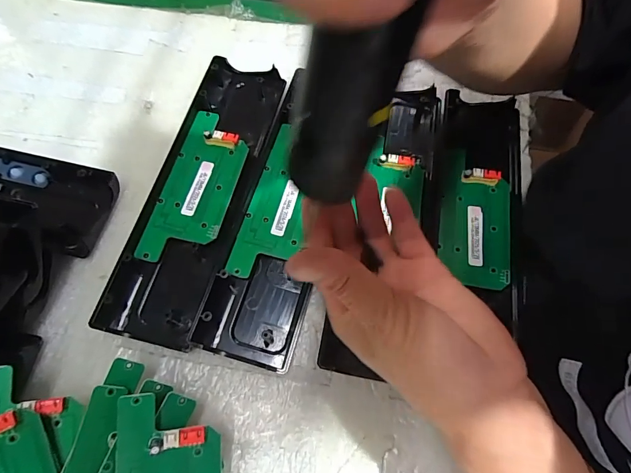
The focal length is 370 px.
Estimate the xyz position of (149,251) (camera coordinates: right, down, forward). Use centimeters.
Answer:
(-12.4, 1.1, 27.9)

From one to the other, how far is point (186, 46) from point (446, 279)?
0.332m

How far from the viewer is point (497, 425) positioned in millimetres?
159

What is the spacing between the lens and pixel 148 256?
0.911ft

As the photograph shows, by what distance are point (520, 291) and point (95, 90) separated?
403mm

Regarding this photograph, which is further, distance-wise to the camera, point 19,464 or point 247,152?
point 247,152

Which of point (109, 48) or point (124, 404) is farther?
point (109, 48)

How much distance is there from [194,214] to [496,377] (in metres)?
0.228

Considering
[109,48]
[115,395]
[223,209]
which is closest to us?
[115,395]

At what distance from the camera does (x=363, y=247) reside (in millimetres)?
217

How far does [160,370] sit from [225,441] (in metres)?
0.065

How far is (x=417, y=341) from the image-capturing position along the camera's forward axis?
15.9 centimetres

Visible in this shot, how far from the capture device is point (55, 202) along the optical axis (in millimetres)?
298

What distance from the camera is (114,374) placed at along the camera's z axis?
8.90 inches

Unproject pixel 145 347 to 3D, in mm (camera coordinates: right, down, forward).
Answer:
(-119, 78, 262)

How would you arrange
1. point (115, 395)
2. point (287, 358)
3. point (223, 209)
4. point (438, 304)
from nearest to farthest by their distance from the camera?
point (438, 304) → point (115, 395) → point (287, 358) → point (223, 209)

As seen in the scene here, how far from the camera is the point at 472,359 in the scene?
0.162 m

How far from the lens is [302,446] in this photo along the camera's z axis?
0.782ft

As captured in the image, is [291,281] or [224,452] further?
[291,281]

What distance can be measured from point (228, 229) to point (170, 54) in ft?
0.670

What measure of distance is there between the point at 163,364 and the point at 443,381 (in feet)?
0.620

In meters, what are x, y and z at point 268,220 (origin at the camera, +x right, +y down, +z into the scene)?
(-0.036, -0.012, 0.288)

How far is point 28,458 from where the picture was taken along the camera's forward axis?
0.666ft
